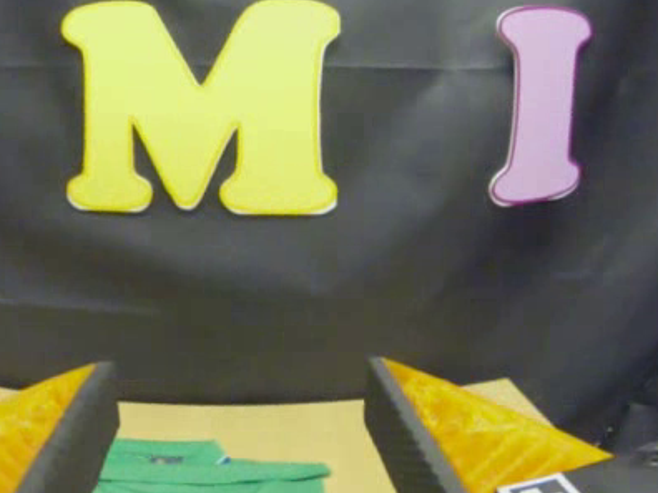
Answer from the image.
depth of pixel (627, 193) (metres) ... 0.783
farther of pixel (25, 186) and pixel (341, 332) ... pixel (341, 332)
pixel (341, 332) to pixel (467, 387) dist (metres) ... 0.271
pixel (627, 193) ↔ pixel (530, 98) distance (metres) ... 0.267
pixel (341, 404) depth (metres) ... 0.824
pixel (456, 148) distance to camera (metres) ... 0.702
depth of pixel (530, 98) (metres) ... 0.695
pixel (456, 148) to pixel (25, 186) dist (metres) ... 0.581
